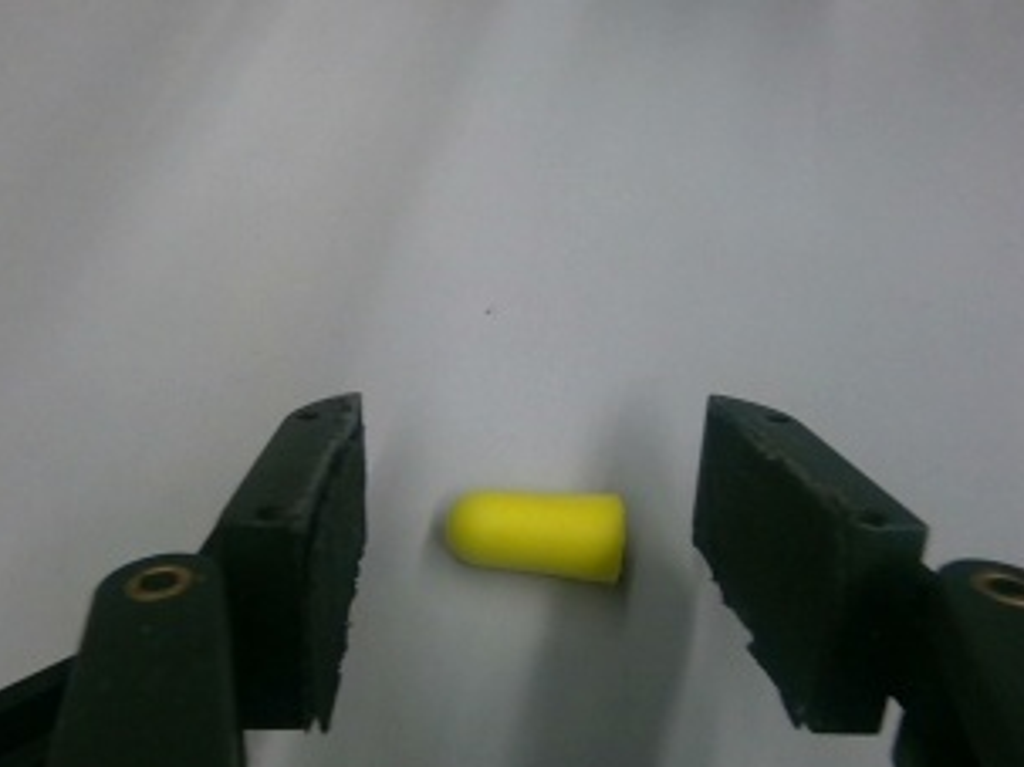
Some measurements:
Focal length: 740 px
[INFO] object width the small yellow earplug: 11mm
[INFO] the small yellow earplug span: 24mm
